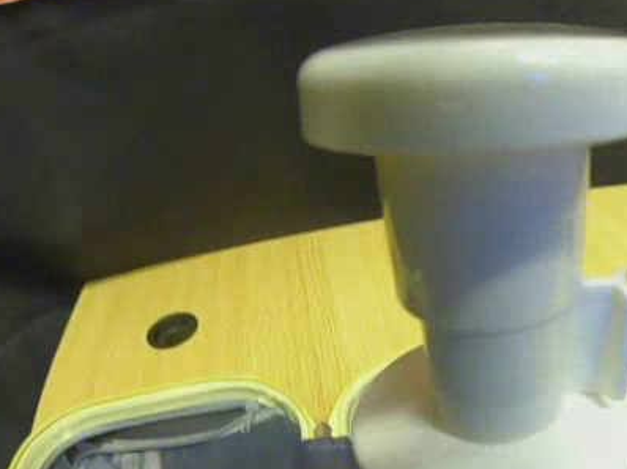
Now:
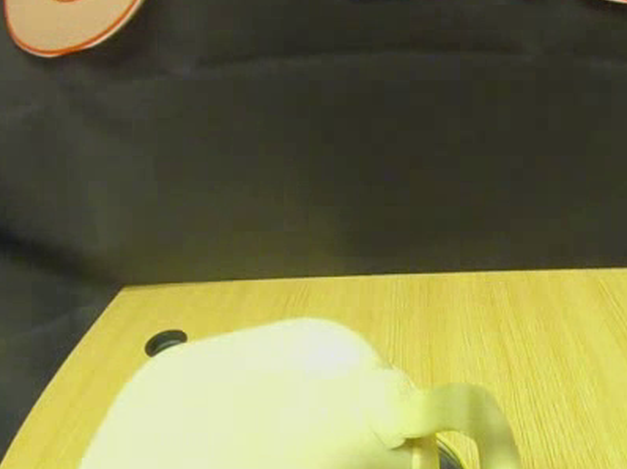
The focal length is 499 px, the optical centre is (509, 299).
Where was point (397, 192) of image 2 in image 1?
hidden
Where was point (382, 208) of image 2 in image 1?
hidden
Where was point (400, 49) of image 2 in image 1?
out of view
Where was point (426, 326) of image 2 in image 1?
hidden
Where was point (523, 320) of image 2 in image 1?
hidden
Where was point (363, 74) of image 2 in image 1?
out of view
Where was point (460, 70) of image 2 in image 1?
out of view
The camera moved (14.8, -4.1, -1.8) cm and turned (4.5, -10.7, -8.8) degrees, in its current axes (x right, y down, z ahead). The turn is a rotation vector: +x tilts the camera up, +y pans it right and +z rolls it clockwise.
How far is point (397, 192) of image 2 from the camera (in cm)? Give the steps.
In image 1: hidden, so can't triangulate
Depth ≈ 49.8 cm
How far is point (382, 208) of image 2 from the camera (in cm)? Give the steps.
In image 1: hidden, so can't triangulate
Depth ≈ 50.9 cm
